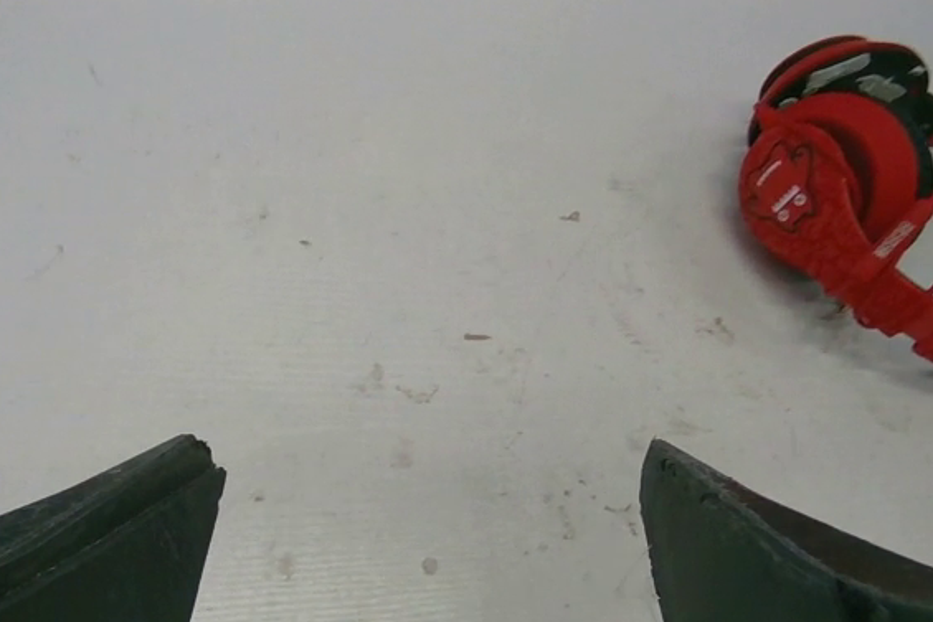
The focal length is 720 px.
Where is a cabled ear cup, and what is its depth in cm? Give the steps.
Position in the image: (880, 139)
Endpoints: (831, 91), (910, 206)
Size in pixels = sqrt((910 - 831)^2 + (206 - 91)^2) = 140 px
Actual size ≈ 6.5 cm
Depth = focal length * actual size / size in pixels = 720 * 6.5 / 140 = 33.4 cm
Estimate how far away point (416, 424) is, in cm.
32.1
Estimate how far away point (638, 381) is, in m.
0.34
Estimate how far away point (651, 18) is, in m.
0.46
